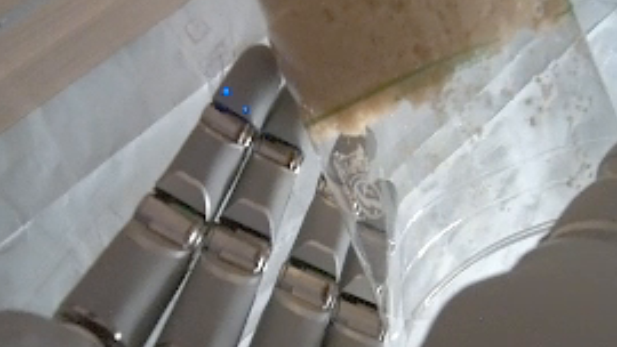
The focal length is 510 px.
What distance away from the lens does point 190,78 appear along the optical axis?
57.6cm

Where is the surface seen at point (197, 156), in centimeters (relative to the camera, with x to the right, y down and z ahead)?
(-2.6, -0.3, 12.0)

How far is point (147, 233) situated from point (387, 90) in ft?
0.18

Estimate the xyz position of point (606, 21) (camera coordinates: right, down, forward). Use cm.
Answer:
(42.1, -19.0, 77.7)

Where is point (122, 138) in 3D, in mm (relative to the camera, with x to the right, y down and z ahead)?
(-199, -31, 550)

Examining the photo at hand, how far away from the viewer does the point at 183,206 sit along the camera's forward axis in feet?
0.37

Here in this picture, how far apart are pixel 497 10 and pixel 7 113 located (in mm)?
472

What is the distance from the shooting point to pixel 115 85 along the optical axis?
1.803ft

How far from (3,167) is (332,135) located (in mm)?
508

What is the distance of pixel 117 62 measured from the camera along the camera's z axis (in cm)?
55.1

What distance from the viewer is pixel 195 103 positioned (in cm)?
57.7

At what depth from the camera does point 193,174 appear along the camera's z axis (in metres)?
0.12

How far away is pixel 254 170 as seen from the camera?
0.12m

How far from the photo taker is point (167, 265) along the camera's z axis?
104 mm

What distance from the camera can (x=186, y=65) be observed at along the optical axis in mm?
575
